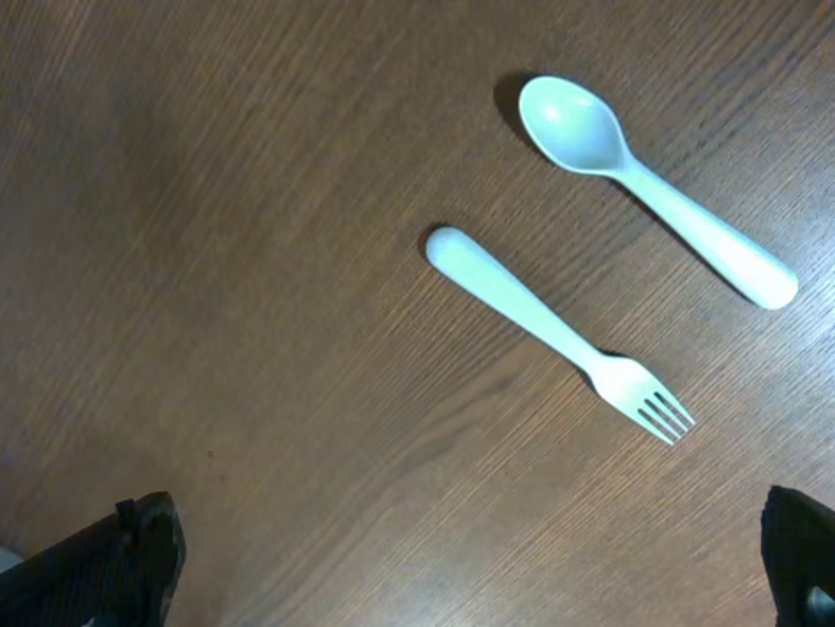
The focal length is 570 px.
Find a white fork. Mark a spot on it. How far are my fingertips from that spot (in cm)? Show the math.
Where the fingertips would meet: pixel (455, 524), depth ≈ 9.5 cm
White fork: pixel (624, 381), depth ≈ 29.2 cm
Ahead = object depth - fingertip depth = 29.2 - 9.5 = 19.7 cm
Right of the fingertips ≈ 8.6 cm
Down from the fingertips ≈ -0.1 cm
Total distance = sqrt(ahead^2 + right^2 + down^2) = sqrt(19.7^2 + 8.6^2 + (-0.1)^2) = 21.5 cm
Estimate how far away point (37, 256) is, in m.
0.311
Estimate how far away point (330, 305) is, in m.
0.302
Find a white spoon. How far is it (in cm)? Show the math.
Pixel: (569, 120)
Opposite edges: (523, 88), (789, 300)
Apparent span = sqrt((789 - 523)^2 + (300 - 88)^2) = 340 px
True span ≈ 15.9 cm
Depth = focal length * true span / apparent span = 570 * 15.9 / 340 = 26.7 cm
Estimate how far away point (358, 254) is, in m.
0.293
